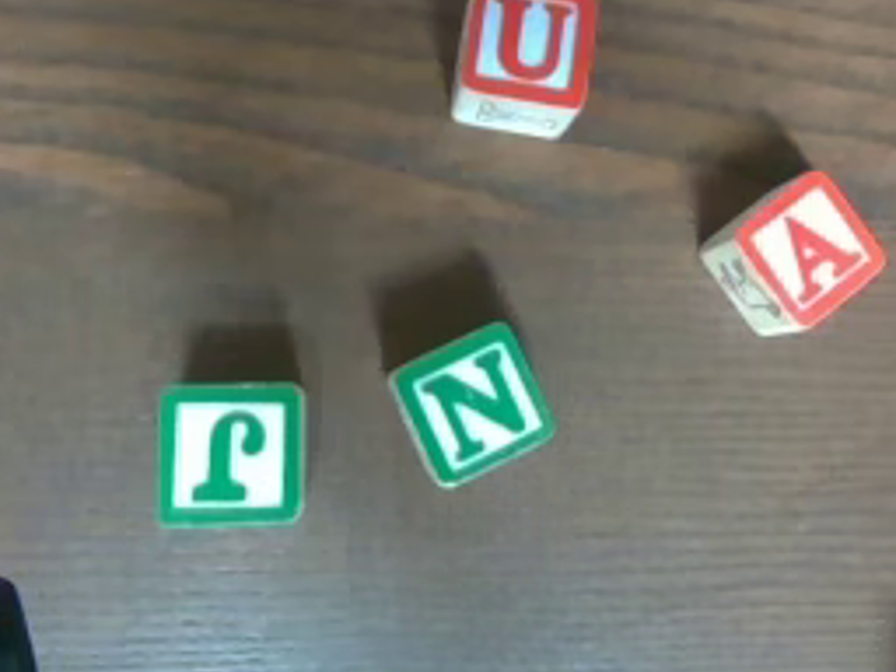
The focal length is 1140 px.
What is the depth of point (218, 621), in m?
0.272
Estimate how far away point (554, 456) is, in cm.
29.3
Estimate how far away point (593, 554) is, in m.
0.291
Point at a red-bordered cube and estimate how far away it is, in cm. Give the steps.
Location: (530, 19)
Opposite edges: (464, 46), (588, 68)
Size in the image = √((588 − 464)² + (68 − 46)²) = 126 px
Real size ≈ 3.0 cm
Depth = focal length × real size / size in the image = 1140 × 3.0 / 126 = 27.1 cm
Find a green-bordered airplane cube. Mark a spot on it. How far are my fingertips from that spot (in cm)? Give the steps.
Where the fingertips would meet: at (569, 644), depth ≈ 9.5 cm
Green-bordered airplane cube: at (470, 397), depth ≈ 25.9 cm
Ahead = object depth − fingertip depth = 25.9 − 9.5 = 16.4 cm
Right of the fingertips ≈ -2.4 cm
Down from the fingertips ≈ 0.2 cm
Distance = √(ahead² + right² + down²) = √(16.4² + (-2.4)² + 0.2²) = 16.6 cm
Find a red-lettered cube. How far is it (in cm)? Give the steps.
Location: (796, 257)
Opposite edges: (736, 302), (854, 214)
Size in the image = √((854 − 736)² + (302 − 214)²) = 147 px
Real size ≈ 3.7 cm
Depth = focal length × real size / size in the image = 1140 × 3.7 / 147 = 28.7 cm
